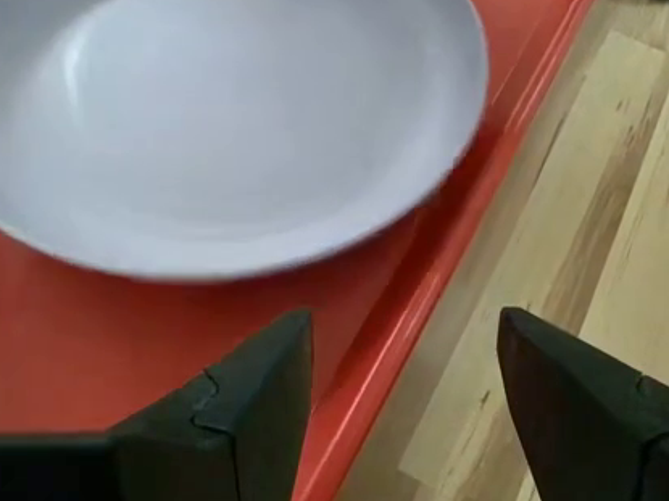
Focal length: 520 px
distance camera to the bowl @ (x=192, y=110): 25.6 cm
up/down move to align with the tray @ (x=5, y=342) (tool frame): down: 4.9 cm
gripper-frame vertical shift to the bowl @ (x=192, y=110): up: 3.0 cm
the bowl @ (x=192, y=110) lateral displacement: left: 9.6 cm
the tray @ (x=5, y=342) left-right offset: left: 15.1 cm
